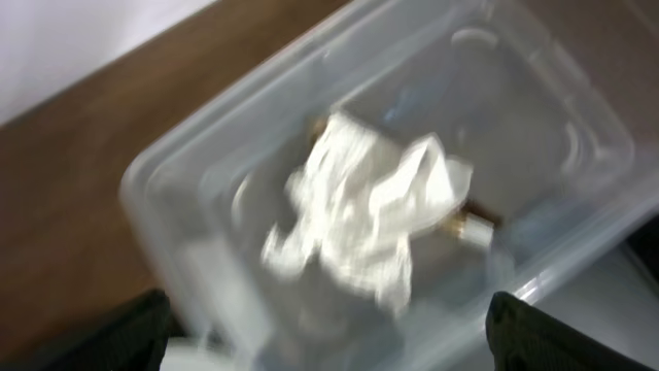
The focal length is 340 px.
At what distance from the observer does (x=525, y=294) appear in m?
0.253

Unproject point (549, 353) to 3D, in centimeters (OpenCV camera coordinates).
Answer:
(4.6, 3.5, 6.9)

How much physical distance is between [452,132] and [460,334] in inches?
6.42

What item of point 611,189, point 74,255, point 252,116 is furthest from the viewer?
point 74,255

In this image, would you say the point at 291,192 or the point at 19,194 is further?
the point at 19,194

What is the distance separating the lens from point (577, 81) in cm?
27.4

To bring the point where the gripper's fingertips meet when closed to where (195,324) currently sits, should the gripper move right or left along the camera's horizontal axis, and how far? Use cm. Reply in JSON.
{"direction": "left", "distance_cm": 7.0}

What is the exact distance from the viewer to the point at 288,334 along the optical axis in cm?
26.7

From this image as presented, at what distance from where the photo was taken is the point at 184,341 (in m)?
0.260

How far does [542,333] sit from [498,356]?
0.022 m

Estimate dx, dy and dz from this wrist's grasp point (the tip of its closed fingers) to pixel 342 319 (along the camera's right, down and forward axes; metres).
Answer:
(0.013, 0.073, 0.172)

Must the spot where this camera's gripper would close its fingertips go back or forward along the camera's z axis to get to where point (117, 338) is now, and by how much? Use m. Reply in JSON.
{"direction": "back", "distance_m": 0.022}

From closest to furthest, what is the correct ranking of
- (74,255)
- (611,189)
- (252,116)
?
(252,116) → (611,189) → (74,255)

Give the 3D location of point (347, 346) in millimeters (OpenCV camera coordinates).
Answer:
(16, 128, 264)

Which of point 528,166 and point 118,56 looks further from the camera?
point 118,56

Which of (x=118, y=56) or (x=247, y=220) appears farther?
(x=118, y=56)

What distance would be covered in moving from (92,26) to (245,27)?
0.415 feet

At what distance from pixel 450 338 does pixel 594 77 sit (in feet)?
0.778

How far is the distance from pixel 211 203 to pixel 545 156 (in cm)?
28.2

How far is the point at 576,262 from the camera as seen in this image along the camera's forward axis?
0.845 ft

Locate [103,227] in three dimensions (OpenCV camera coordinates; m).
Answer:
(-0.201, 0.038, 0.299)

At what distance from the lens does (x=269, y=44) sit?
309 millimetres

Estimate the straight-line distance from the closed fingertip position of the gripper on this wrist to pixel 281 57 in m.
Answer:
0.157

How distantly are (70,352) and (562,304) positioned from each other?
12.18 inches

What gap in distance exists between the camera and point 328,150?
25.0 cm

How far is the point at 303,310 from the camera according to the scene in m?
0.270

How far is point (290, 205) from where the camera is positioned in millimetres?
282
